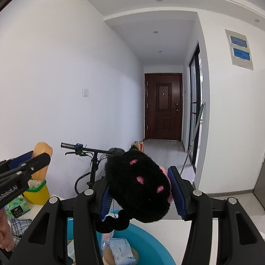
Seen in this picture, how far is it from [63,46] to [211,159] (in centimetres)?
201.1

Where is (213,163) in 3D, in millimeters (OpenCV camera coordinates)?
(955, 360, 1216)

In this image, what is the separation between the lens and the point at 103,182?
0.302 ft

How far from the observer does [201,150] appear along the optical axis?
4.406 ft

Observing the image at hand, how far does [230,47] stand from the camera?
837mm

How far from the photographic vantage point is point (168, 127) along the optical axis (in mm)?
3856

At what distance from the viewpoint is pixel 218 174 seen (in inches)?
47.91

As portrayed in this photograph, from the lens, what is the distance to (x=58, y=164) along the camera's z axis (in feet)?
3.266

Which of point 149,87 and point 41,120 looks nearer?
point 41,120

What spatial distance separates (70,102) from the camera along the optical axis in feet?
3.758

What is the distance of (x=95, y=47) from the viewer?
4.436 feet

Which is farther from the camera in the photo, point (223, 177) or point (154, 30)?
point (154, 30)

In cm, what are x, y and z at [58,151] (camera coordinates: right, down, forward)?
(-68.8, 16.8, 100.5)

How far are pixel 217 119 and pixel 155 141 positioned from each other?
287.0cm

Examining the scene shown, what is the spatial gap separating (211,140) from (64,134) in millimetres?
1546

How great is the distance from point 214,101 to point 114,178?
1.405 meters

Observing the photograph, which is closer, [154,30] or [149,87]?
[154,30]

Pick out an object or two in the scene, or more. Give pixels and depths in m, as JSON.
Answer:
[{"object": "black plush toy", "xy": [138, 183], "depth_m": 0.082}]
